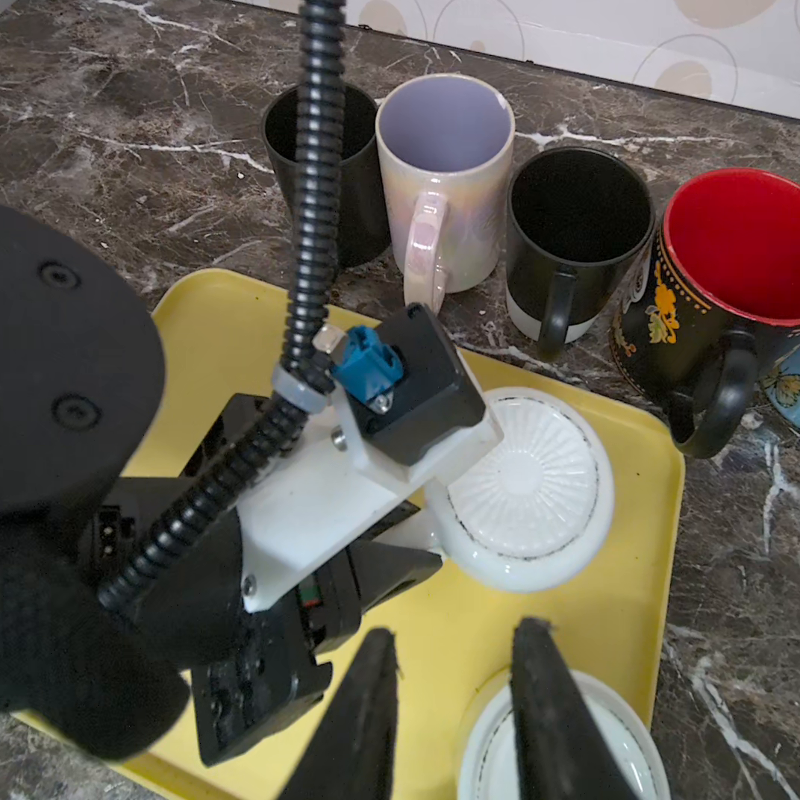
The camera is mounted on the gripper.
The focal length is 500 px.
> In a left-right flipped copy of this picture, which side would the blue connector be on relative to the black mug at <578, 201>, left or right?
right
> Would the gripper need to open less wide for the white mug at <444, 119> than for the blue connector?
no
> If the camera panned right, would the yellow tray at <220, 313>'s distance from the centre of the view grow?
yes
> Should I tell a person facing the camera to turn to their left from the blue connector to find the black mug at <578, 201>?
yes
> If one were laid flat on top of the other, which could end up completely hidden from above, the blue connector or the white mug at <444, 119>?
the blue connector
